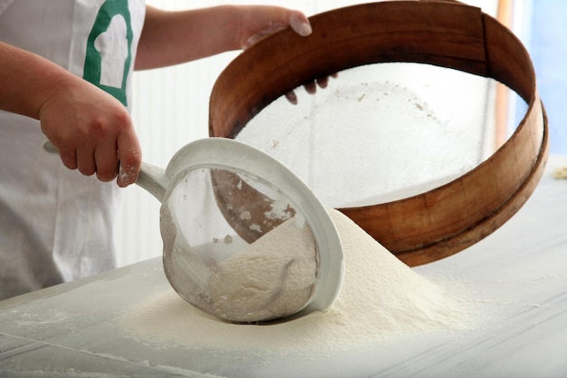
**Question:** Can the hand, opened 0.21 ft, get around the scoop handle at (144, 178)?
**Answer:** Yes.

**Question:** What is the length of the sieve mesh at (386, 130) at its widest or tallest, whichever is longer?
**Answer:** 1.5 ft.

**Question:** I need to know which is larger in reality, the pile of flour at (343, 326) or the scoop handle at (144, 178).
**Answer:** The pile of flour.

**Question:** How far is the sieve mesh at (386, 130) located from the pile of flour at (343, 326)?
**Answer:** 2.2 ft.

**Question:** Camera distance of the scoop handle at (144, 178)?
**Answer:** 4.6 ft.

